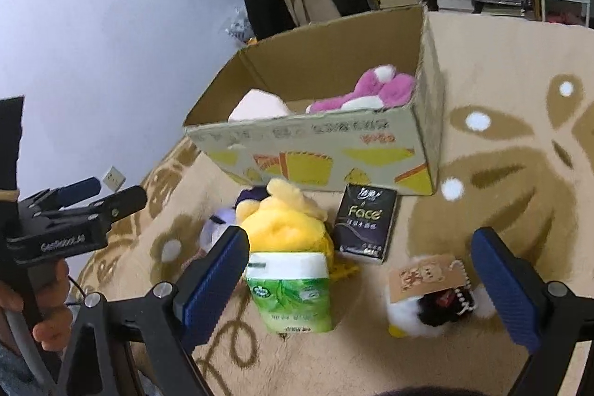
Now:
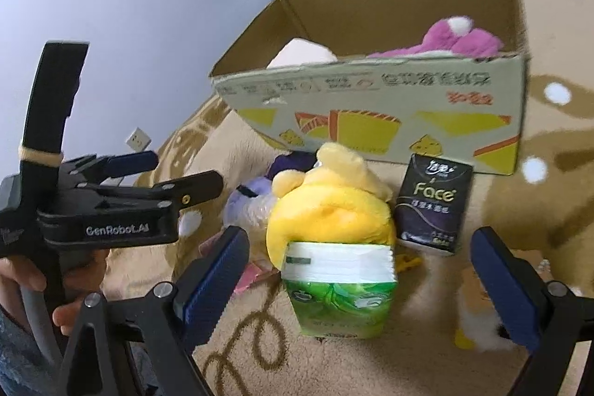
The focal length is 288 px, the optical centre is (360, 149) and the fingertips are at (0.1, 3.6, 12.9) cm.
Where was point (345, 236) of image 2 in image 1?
[291, 247]
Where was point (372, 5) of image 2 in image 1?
[316, 58]
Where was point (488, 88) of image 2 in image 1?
[389, 130]
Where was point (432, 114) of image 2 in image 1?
[354, 152]
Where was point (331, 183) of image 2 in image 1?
[278, 208]
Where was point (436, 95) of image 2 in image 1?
[353, 138]
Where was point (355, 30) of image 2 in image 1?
[303, 78]
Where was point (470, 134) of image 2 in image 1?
[387, 165]
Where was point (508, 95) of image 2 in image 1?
[406, 133]
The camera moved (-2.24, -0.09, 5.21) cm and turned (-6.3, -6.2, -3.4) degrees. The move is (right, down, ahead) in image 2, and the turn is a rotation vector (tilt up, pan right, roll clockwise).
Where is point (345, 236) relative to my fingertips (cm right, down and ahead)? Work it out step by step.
Match in image 1: (291, 247)
Lens distortion: too large to triangulate
Depth ≈ 14.2 cm
Right of the camera ≈ -0.8 cm
Down from the camera ≈ 4.5 cm
Offset = (right, down, depth) − fingertips = (-0.8, 4.5, 14.2) − (0.1, 3.6, 12.9) = (-0.9, 0.9, 1.3) cm
Would the fingertips close on that exact spot? maybe
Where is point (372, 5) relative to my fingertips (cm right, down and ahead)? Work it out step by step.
Match in image 1: (316, 58)
Lens distortion: too large to triangulate
Depth ≈ 26.3 cm
Right of the camera ≈ 1.3 cm
Down from the camera ≈ -14.4 cm
Offset = (right, down, depth) − fingertips = (1.3, -14.4, 26.3) − (0.1, 3.6, 12.9) = (1.2, -18.0, 13.4) cm
Would the fingertips close on that exact spot? no
